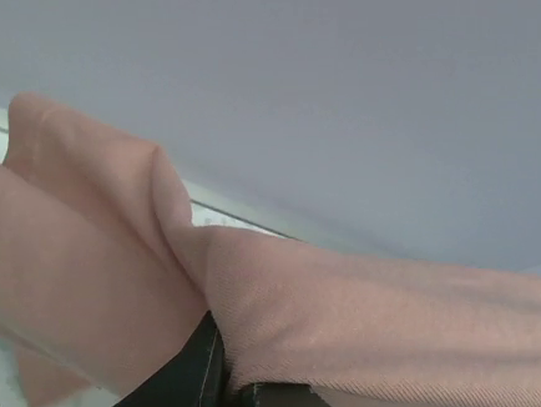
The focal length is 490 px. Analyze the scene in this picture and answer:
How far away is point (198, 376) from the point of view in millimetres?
89

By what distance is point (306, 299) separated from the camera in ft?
0.369

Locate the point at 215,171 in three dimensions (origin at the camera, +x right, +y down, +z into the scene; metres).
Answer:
(-0.062, -0.034, 0.547)

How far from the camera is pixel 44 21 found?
372mm

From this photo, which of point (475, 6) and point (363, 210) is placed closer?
point (475, 6)

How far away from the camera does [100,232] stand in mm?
165

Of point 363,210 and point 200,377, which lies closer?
point 200,377

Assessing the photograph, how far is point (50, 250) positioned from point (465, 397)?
133 millimetres

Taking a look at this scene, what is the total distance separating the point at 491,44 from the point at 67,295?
0.379 metres

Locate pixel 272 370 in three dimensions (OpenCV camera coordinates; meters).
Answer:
(0.000, 0.033, 0.094)

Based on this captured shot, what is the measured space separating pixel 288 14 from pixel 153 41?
0.107 m

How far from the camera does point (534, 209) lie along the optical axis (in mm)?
637

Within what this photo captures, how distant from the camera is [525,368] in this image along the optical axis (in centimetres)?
11.4

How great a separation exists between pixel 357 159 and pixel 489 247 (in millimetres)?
338

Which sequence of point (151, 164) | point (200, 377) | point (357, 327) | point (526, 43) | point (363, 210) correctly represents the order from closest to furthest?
point (200, 377) → point (357, 327) → point (151, 164) → point (526, 43) → point (363, 210)

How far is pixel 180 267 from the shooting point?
14.9 centimetres

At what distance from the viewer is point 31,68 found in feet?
1.349

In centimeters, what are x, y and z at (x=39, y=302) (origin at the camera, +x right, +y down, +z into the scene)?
(-7.5, 3.2, 15.4)

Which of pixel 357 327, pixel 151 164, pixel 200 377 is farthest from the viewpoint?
pixel 151 164

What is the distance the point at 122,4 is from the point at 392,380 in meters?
0.346

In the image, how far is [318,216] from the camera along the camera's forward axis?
643 millimetres

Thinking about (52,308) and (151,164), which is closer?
(52,308)

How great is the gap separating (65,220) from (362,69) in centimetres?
31.5
